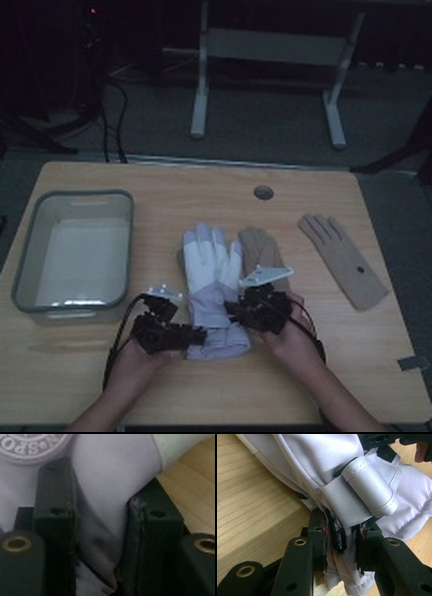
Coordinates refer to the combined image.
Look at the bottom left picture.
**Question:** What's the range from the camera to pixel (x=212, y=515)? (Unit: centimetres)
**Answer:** 14.3

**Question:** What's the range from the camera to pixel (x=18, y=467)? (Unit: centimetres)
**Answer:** 8.0

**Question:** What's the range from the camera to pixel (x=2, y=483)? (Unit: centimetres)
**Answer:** 8.0

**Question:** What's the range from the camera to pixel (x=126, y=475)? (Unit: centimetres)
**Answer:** 8.5

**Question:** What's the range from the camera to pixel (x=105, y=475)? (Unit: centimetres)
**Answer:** 8.4

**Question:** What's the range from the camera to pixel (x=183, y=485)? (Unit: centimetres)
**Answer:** 14.7

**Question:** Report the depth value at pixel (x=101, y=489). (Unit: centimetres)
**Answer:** 8.5

